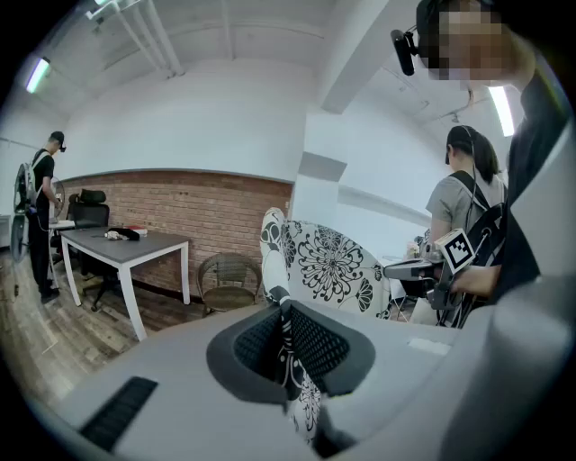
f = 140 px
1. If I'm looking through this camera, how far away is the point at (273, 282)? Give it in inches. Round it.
About 4 inches.
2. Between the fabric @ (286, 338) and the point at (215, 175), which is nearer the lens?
The fabric @ (286, 338).
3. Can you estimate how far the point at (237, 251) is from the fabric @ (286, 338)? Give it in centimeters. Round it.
About 139 centimeters.
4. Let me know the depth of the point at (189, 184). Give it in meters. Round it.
About 1.23 meters.
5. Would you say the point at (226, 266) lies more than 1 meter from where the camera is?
Yes.
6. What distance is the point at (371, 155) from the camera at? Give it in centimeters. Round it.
About 133 centimeters.
